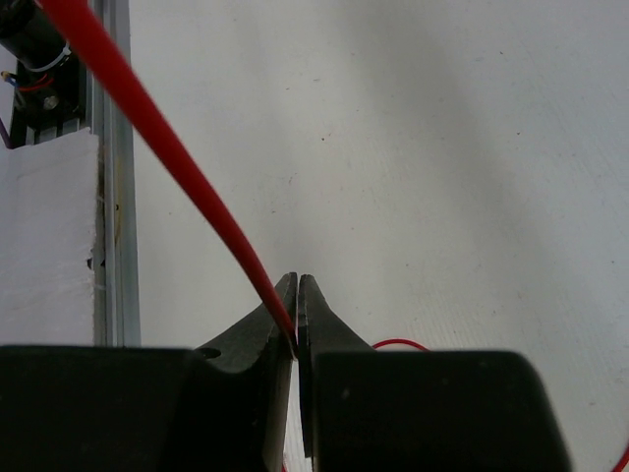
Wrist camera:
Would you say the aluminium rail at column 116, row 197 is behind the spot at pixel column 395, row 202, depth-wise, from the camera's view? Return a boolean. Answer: true
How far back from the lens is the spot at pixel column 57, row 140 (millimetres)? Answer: 432 mm
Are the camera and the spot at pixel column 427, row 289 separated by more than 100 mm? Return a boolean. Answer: true
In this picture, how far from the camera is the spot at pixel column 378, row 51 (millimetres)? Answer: 375 mm
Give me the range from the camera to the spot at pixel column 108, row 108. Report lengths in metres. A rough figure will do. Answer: 0.44 m
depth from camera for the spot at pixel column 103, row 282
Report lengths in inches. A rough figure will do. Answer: 14 in
